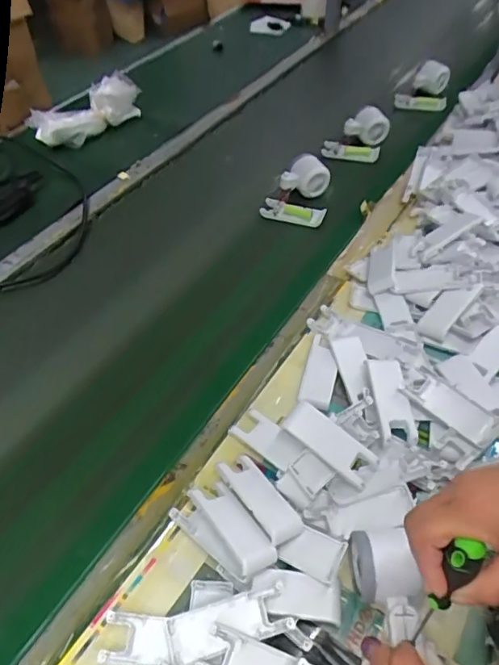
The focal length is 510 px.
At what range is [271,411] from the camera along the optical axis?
59.7 centimetres

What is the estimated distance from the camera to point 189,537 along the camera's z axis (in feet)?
1.625

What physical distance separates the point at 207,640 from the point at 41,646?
0.150 metres

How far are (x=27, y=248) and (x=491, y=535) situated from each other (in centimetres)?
74.2

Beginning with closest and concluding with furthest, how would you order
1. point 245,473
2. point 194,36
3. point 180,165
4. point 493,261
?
point 245,473
point 493,261
point 180,165
point 194,36

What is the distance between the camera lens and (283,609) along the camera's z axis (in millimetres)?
442

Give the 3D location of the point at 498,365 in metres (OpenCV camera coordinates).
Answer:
(0.296, 0.039, 0.604)

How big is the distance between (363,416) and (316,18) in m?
1.101

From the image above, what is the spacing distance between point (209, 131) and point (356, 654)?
0.886 m

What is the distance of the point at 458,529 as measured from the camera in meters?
0.307

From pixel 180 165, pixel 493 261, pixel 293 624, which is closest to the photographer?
pixel 293 624

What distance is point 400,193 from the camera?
0.837m

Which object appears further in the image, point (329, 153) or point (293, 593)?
point (329, 153)

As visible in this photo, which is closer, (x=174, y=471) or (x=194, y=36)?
(x=174, y=471)

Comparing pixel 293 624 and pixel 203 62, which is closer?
pixel 293 624

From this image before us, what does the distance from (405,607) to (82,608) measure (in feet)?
0.940

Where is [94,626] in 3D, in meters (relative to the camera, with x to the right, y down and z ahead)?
(-0.137, 0.262, 0.451)

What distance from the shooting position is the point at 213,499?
0.501 m

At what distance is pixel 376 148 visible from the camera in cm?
94.4

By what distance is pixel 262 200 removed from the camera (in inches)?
33.60

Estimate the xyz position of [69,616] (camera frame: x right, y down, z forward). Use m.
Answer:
(-0.165, 0.260, 0.464)

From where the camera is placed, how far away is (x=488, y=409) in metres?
0.553

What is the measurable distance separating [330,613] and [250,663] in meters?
0.078
